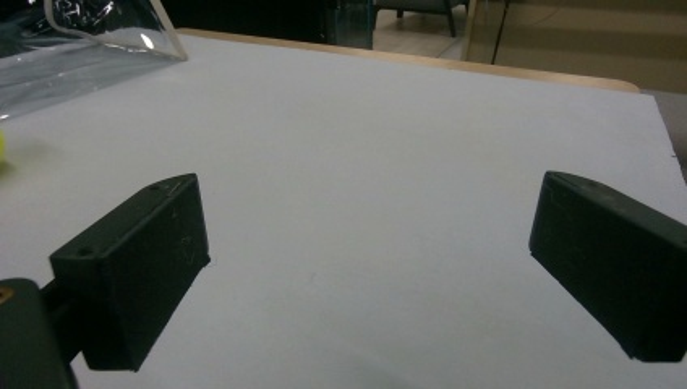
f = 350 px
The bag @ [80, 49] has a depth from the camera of 15.4 in.
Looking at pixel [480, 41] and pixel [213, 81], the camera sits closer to pixel [213, 81].
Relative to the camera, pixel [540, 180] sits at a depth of 8.7 in.
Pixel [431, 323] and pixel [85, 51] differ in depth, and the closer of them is pixel [431, 323].
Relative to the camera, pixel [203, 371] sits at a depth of 5.6 in.
